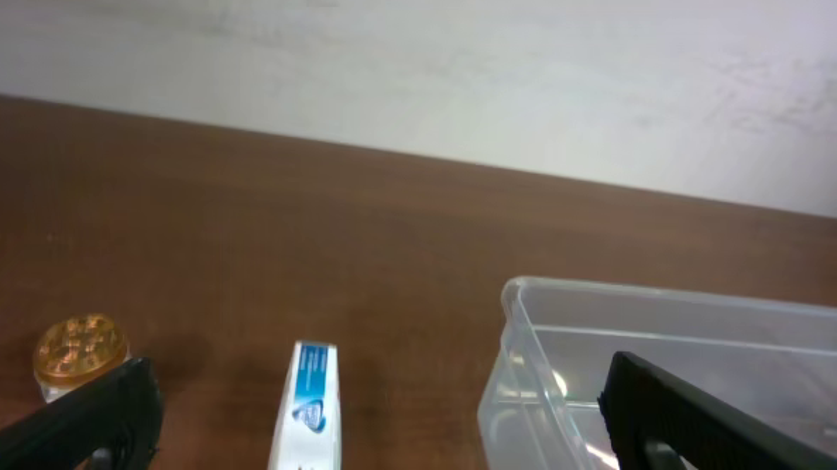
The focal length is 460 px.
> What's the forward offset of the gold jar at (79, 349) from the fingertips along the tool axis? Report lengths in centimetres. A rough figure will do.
Approximately 10cm.
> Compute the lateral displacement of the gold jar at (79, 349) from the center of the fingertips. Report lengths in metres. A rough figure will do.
0.15m left.
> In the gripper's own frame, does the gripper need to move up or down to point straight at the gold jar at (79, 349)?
Down.
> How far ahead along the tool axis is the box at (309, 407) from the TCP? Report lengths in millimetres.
Approximately 87mm.
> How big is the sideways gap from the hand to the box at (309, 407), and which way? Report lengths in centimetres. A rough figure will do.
4cm left.
